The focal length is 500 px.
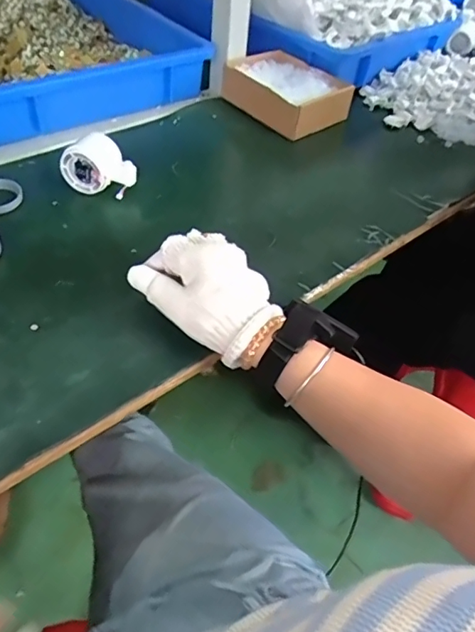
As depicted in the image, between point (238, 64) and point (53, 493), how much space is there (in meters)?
0.961

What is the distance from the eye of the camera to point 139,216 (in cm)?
61.8

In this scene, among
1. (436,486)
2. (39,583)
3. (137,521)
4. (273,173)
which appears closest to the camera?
(436,486)

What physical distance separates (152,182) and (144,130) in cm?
12.9

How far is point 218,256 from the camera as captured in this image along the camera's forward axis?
0.446 metres

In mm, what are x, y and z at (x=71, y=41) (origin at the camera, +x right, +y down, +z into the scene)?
(-298, -493, 899)

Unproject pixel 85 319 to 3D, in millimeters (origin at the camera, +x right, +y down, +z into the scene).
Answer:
(-141, 3, 467)

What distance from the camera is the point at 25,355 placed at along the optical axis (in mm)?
439

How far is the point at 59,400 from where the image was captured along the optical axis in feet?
1.351

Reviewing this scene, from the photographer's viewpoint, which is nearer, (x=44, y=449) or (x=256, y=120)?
(x=44, y=449)

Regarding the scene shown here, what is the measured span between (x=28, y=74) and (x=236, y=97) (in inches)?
12.35

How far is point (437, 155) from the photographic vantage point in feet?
2.475

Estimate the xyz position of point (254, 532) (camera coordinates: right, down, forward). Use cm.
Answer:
(1.7, 21.9, 50.7)

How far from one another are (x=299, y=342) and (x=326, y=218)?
27.6 cm

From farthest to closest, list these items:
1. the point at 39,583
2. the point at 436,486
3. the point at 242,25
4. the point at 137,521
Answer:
the point at 39,583, the point at 242,25, the point at 137,521, the point at 436,486

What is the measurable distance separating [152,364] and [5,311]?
0.523 ft

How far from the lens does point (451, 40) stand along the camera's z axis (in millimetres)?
1036

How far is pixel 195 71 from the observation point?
0.798 m

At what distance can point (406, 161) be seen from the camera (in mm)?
757

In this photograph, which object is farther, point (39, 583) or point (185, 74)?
point (39, 583)

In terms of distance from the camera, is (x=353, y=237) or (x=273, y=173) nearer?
(x=353, y=237)

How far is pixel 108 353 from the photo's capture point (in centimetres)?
44.2

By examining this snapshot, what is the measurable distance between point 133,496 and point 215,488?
91 millimetres
